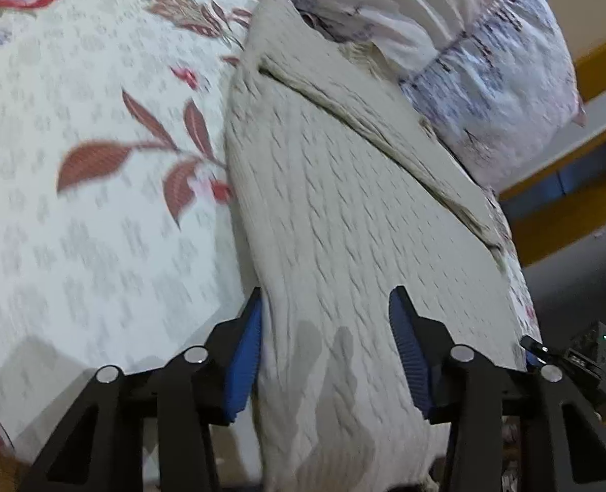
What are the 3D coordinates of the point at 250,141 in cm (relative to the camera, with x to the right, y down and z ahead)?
(-2.9, -5.6, 16.2)

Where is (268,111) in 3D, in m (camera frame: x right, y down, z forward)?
(-0.023, -0.084, 0.183)

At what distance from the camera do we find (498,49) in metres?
0.39

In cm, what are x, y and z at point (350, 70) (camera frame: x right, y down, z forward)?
(5.2, -19.9, 31.3)

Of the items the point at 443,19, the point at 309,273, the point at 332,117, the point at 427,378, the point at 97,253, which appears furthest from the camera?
the point at 443,19

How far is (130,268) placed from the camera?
100mm

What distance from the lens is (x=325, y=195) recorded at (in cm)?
18.9

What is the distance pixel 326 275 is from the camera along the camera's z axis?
160 mm

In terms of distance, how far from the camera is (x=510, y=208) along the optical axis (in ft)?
5.53

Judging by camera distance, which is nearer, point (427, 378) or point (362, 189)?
point (427, 378)

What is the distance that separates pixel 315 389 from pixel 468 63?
0.55 metres

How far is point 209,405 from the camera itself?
6.8cm

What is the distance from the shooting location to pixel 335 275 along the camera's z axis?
166 millimetres

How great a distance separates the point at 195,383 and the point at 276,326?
0.06 m

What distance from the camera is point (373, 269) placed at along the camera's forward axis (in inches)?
7.58

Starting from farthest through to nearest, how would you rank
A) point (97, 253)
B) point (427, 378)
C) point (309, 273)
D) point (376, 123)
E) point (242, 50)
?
point (376, 123) → point (242, 50) → point (309, 273) → point (97, 253) → point (427, 378)

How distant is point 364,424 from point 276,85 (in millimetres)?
219

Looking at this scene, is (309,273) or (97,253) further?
(309,273)

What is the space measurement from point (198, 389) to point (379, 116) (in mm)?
298

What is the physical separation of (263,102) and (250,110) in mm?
16

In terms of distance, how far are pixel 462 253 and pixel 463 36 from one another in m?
0.39

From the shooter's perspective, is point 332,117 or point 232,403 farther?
point 332,117

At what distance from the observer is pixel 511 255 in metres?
0.65
